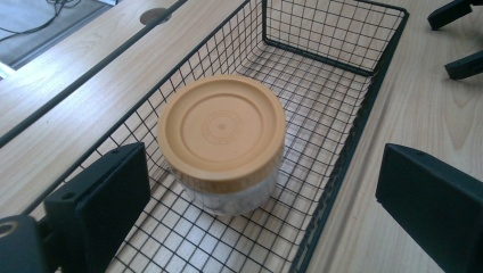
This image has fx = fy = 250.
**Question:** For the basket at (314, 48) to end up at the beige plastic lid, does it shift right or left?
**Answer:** left

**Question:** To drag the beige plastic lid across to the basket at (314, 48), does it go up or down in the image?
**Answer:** up

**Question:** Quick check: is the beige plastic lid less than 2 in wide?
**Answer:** No

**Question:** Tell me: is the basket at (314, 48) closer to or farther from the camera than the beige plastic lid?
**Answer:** farther

